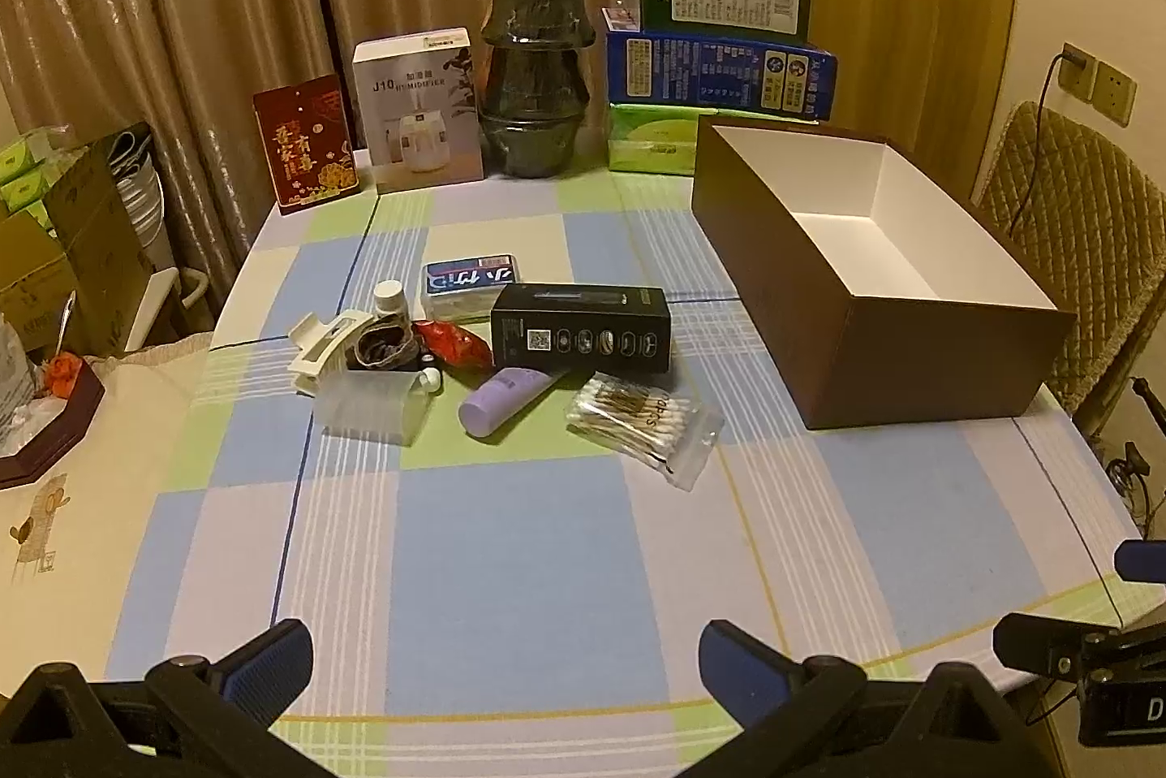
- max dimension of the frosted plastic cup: 3.3 in
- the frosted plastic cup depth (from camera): 16.3 in
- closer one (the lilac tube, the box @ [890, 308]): the box
